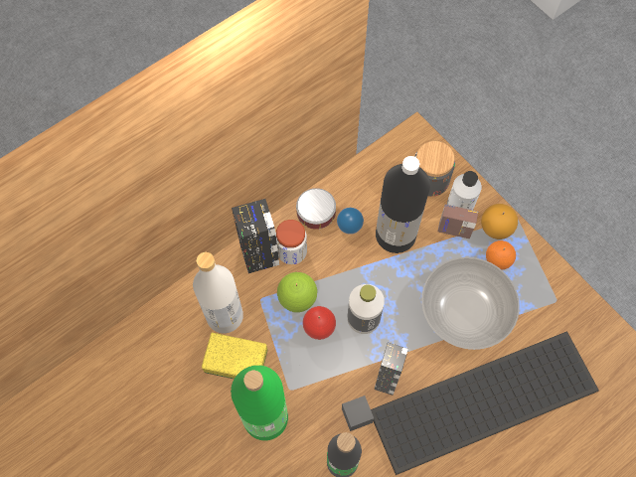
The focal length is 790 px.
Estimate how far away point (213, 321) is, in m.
1.542
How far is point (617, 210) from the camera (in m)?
2.487
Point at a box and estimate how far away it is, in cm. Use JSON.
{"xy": [256, 236], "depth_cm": 150.2}
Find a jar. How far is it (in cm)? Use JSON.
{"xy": [436, 165], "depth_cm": 164.5}
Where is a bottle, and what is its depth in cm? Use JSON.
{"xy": [260, 401], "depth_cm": 128.6}
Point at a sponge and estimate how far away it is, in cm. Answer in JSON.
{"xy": [232, 355], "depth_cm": 155.0}
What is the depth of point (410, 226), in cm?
155.8
